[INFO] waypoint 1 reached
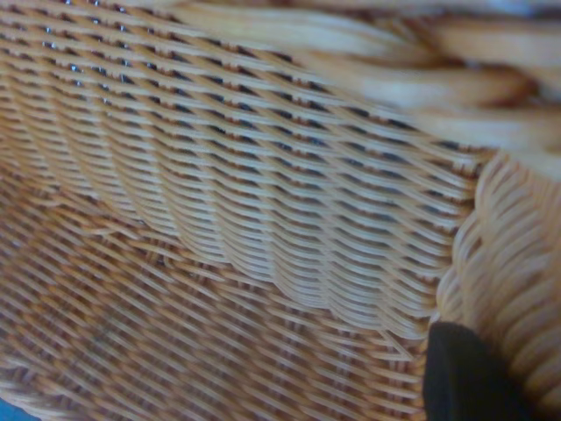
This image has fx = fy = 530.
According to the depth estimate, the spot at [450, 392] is 9.7 cm from the camera.
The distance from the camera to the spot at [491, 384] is 9.5 cm.
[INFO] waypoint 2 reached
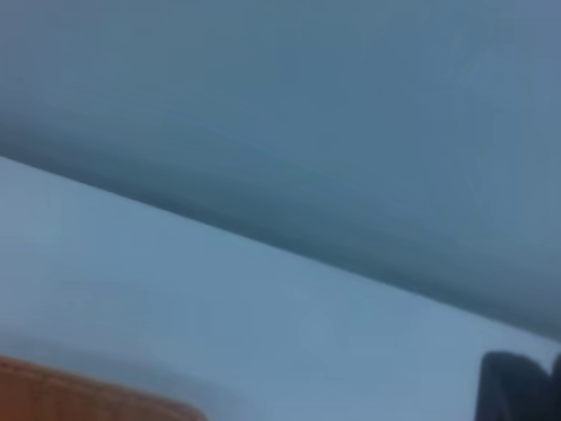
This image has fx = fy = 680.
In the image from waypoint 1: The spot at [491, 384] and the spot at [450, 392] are 0.7 cm apart.
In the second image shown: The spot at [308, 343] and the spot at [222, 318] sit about 9.0 cm from each other.
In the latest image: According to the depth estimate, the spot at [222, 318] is 69.5 cm from the camera.
